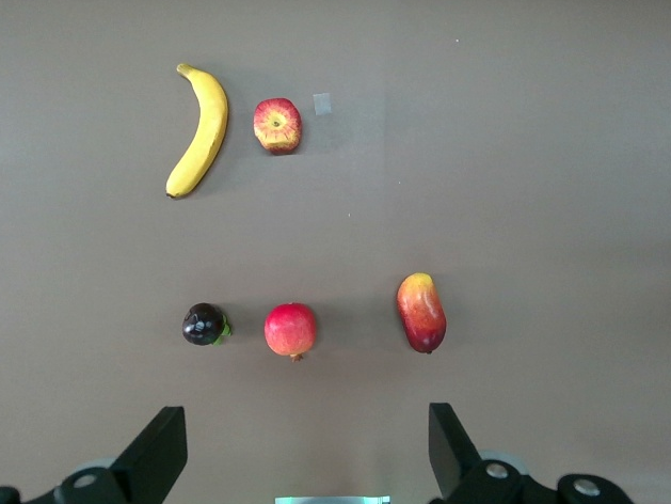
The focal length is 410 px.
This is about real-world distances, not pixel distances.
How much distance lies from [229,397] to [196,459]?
0.129 meters

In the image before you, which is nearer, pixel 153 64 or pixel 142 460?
pixel 142 460

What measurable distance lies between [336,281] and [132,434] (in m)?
0.431

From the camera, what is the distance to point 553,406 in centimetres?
67.7

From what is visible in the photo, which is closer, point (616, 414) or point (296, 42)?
point (296, 42)

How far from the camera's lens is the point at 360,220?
0.634 meters

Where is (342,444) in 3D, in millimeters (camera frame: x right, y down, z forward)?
(13, 323, 687)

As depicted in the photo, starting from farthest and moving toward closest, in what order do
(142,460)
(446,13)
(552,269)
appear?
1. (552,269)
2. (446,13)
3. (142,460)

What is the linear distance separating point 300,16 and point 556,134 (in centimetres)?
41.3

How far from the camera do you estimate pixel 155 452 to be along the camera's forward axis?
0.123m

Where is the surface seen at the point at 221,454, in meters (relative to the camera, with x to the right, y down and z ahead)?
(-0.193, 0.342, 0.690)

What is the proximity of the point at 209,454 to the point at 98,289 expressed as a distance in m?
0.328

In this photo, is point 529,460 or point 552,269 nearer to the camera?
point 552,269

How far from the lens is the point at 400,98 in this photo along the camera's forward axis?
608 mm

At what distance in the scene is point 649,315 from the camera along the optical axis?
65.3cm

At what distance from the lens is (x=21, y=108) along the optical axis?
610 mm

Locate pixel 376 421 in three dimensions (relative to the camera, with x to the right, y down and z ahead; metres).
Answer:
(0.067, 0.281, 0.681)

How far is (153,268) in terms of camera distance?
64.4 centimetres

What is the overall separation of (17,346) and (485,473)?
0.792m

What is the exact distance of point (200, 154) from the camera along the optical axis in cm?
59.1

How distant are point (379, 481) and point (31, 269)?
664mm

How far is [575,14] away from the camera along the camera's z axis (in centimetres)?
59.1

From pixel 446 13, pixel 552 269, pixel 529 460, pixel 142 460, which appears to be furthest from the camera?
pixel 529 460
